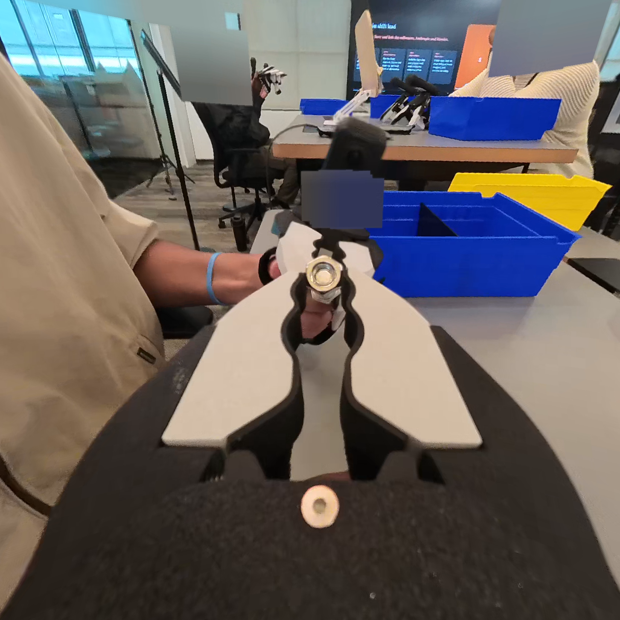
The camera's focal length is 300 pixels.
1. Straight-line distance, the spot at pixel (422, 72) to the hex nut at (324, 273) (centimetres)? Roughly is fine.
413 cm
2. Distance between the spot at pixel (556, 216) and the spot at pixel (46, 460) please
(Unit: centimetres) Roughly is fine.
90 cm
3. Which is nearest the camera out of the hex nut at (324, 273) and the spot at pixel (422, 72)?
the hex nut at (324, 273)
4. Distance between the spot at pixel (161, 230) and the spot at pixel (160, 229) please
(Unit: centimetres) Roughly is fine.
5 cm
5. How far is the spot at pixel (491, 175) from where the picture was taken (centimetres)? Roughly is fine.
66 cm
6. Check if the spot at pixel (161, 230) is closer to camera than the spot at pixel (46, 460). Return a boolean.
false
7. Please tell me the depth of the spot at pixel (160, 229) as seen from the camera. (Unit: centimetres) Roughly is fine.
265 cm
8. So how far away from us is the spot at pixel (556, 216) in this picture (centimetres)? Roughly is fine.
63 cm
